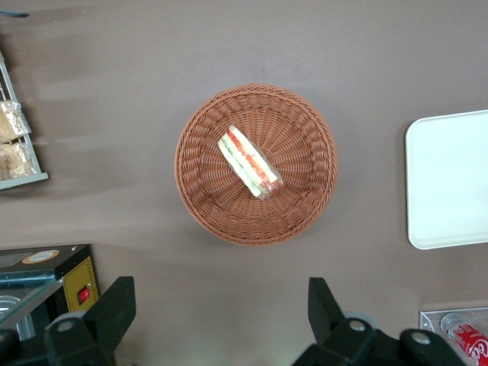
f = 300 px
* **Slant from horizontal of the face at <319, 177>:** 60°
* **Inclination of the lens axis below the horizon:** 79°
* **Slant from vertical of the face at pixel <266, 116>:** 87°
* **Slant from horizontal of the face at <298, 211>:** 49°
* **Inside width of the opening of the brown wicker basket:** 28 centimeters
